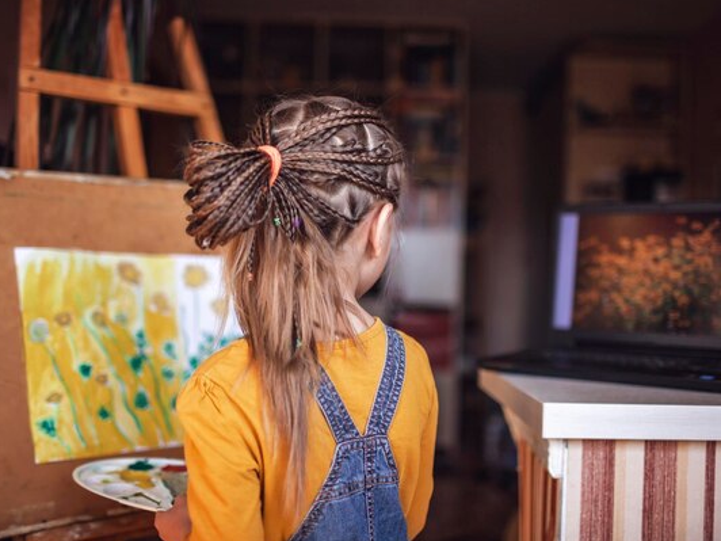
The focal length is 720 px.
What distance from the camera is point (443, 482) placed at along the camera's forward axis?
11.0 ft

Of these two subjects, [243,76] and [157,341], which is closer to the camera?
[157,341]

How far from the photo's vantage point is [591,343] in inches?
51.6

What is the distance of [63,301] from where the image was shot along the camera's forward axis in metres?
1.22

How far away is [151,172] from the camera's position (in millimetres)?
2846

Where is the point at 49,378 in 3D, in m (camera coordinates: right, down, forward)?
(-0.51, 0.18, 1.18)

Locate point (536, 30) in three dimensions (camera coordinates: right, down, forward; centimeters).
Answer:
(109, -149, 444)

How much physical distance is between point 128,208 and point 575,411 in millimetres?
850

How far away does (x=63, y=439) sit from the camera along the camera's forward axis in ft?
3.89

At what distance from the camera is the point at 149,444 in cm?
126

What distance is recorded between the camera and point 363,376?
34.8 inches

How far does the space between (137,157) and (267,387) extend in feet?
2.53

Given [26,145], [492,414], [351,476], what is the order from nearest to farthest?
[351,476], [26,145], [492,414]

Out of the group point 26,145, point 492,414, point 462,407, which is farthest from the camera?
point 462,407

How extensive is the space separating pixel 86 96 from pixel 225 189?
0.71 meters

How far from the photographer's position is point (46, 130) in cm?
157

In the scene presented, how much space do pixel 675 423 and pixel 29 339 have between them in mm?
983

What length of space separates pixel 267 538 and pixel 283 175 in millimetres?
441

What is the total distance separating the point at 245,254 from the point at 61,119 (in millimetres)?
922

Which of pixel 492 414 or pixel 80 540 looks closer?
pixel 80 540

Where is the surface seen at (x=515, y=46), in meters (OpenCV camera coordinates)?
(1.04, -1.50, 4.82)

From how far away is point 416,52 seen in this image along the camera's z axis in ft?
13.6
